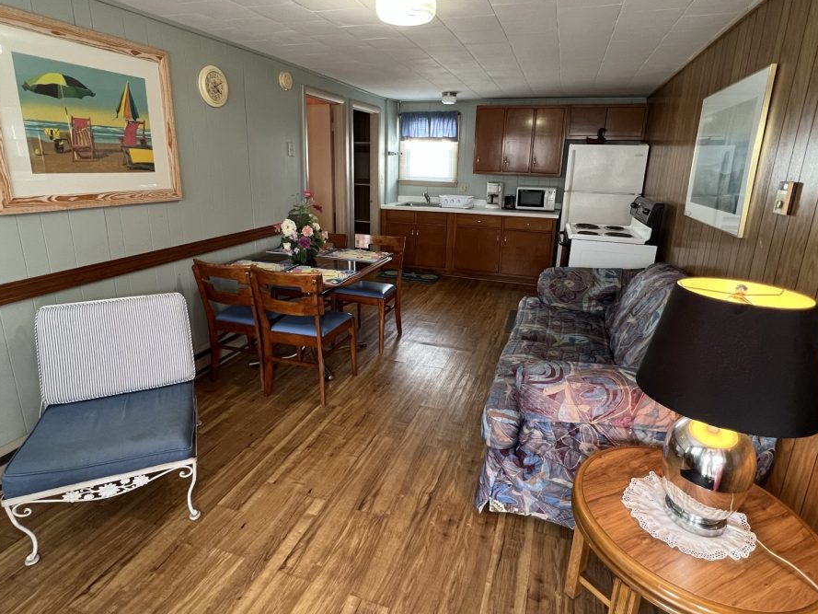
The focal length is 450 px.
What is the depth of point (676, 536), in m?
1.155
